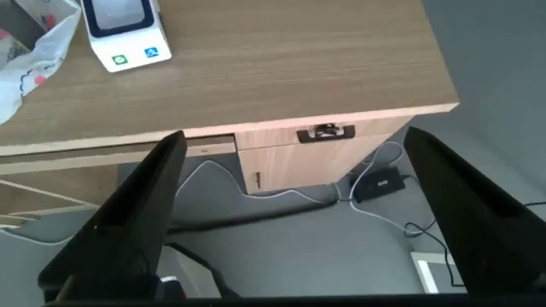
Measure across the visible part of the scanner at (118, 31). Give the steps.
Real size ≈ 9.6 cm
Endpoints: (89, 39), (160, 21)
Apparent size = √((160 - 89)² + (39 - 21)²) = 73 px
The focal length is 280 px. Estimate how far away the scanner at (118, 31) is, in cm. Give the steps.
Depth = focal length × real size / apparent size = 280 × 9.6 / 73 = 36.8 cm
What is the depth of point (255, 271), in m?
1.021
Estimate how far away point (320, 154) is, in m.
0.624
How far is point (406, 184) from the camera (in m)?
1.206
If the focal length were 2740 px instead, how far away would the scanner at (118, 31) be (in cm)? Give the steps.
Depth = focal length × real size / apparent size = 2740 × 9.6 / 73 = 360.3 cm
